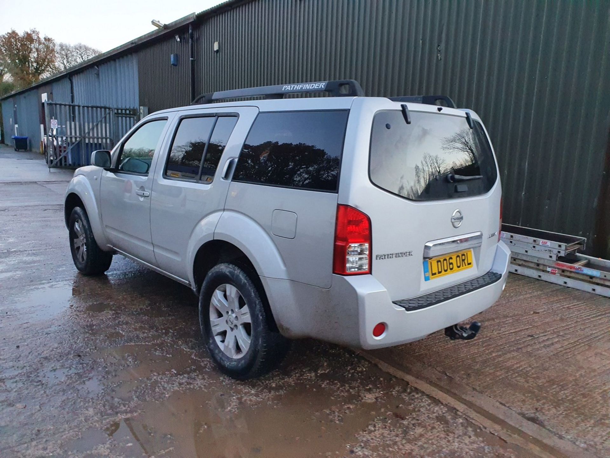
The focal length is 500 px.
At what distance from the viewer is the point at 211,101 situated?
457 cm

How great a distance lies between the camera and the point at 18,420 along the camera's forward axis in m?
2.89

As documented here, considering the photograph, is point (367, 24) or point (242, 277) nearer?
point (242, 277)

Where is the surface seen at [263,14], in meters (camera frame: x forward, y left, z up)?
(10.76, 0.89, 4.63)

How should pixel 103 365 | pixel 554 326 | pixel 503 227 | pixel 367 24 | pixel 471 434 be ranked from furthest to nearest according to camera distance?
pixel 367 24 → pixel 503 227 → pixel 554 326 → pixel 103 365 → pixel 471 434

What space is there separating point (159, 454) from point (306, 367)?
1.29m

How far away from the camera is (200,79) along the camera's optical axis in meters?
13.1

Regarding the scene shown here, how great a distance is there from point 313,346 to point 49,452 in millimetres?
1980

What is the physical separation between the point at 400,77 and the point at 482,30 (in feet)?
5.08

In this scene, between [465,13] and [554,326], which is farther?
[465,13]

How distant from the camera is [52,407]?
3.03 metres

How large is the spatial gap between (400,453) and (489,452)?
1.61 feet

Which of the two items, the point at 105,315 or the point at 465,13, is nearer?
the point at 105,315

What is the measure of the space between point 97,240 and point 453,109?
12.3 ft

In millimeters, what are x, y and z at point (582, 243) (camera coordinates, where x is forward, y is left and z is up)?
(5754, -3198, -167)

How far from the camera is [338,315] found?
9.05ft

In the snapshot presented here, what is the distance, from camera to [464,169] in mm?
3307

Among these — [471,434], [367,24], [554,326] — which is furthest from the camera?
[367,24]

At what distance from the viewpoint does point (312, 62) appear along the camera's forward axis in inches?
382

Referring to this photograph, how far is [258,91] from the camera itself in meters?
3.89

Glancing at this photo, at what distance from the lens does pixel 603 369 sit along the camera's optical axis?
3.67m

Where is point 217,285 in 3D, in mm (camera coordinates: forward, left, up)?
(3473, 607, -395)

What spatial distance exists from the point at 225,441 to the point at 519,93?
18.3 ft
